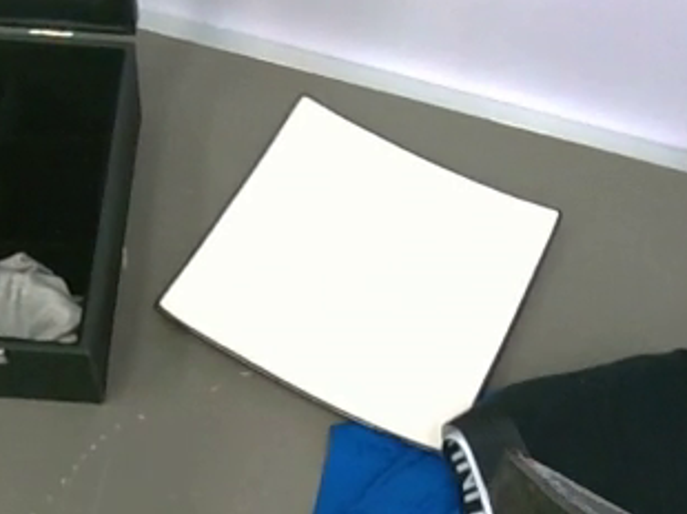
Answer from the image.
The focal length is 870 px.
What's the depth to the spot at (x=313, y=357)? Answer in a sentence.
The depth of the spot at (x=313, y=357) is 56.9 centimetres.

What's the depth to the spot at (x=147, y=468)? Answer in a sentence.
The depth of the spot at (x=147, y=468) is 52.5 centimetres.

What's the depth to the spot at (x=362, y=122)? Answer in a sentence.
The depth of the spot at (x=362, y=122) is 70.1 centimetres.

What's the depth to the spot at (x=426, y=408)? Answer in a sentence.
The depth of the spot at (x=426, y=408) is 55.8 centimetres.

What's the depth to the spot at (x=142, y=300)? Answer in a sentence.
The depth of the spot at (x=142, y=300) is 58.9 centimetres.

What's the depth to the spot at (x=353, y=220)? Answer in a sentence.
The depth of the spot at (x=353, y=220) is 63.2 centimetres.

